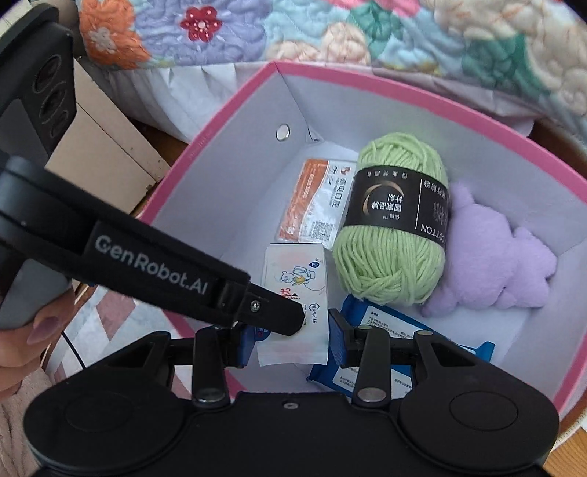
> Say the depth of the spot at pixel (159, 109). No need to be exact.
34 centimetres.
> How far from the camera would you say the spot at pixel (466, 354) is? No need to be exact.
7 centimetres.
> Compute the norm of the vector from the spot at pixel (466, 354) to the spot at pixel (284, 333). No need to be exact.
8 centimetres.
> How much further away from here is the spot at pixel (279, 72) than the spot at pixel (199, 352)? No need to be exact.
13 centimetres.
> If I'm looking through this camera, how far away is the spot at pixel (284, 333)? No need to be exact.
13 centimetres.
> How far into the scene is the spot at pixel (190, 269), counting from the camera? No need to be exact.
7 centimetres.
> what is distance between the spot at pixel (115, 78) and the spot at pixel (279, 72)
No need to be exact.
34 centimetres.
